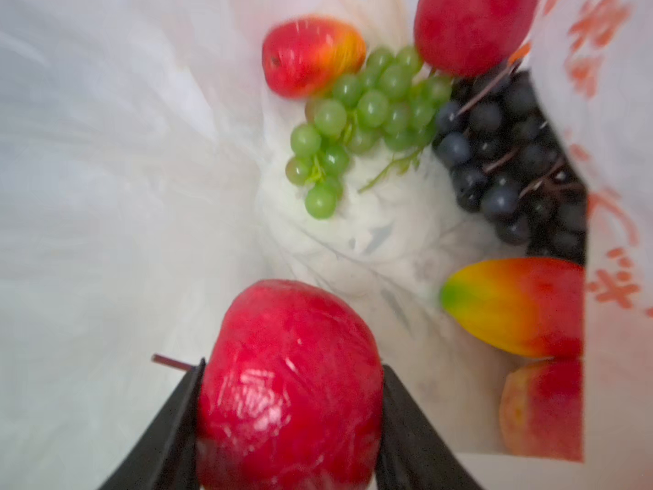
What's the camera's distance to the apple-like red fruit in millimeters?
Answer: The apple-like red fruit sits about 148 millimetres away.
Quick one: depth of the mango in millimeters?
Answer: Roughly 176 millimetres.
depth from camera for the peach
[millimeters]
Answer: 136 millimetres.
